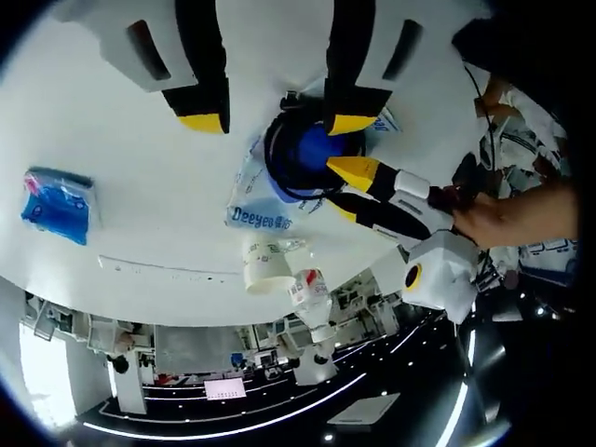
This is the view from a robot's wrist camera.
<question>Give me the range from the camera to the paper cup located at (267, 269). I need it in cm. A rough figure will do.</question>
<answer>About 26 cm.</answer>
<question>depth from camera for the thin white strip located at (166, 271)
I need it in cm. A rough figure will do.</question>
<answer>About 34 cm.</answer>
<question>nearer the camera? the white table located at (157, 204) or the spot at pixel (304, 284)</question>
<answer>The white table located at (157, 204).</answer>
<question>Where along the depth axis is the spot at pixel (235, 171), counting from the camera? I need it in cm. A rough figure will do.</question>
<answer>About 21 cm.</answer>
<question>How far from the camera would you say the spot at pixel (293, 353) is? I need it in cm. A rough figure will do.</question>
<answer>About 262 cm.</answer>
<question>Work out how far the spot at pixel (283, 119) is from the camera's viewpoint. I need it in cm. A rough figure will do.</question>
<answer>About 17 cm.</answer>
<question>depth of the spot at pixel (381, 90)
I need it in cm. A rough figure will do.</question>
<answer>About 6 cm.</answer>
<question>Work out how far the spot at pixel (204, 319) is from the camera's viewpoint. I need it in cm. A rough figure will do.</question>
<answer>About 69 cm.</answer>
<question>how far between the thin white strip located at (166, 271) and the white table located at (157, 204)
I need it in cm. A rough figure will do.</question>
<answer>About 19 cm.</answer>
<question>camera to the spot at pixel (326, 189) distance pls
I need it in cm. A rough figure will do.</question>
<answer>About 24 cm.</answer>
